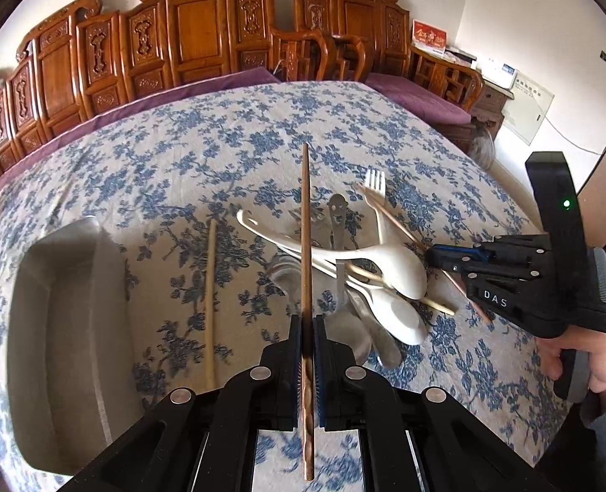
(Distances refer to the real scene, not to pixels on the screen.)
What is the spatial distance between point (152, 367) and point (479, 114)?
5.619 ft

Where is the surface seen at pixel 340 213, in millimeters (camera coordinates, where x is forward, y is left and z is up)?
(257, -37, 33)

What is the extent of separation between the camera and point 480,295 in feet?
0.47

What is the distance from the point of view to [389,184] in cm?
30.3

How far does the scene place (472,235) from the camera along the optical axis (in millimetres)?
263

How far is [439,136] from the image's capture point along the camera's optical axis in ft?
1.41

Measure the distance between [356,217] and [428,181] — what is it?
14.6 centimetres

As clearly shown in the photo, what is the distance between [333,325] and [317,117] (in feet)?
1.20

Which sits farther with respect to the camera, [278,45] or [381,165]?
[278,45]

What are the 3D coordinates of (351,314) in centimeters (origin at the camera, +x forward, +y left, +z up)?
(19.0, -3.7, -5.3)

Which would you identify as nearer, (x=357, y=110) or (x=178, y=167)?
(x=178, y=167)

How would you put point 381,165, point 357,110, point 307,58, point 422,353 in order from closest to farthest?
point 422,353, point 381,165, point 357,110, point 307,58

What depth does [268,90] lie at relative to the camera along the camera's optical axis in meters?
0.50

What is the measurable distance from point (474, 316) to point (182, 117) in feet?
1.75

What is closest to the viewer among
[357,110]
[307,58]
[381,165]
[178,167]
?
[178,167]

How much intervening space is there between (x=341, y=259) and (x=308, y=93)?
0.45 metres

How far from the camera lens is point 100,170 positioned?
0.30 metres

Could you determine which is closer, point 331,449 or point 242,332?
point 331,449

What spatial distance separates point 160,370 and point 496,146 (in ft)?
6.58

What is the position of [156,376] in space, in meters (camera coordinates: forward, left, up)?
(0.150, 0.110, -0.095)

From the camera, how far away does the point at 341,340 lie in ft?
0.56

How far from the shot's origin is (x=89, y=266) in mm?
196

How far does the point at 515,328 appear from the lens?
7.40 inches
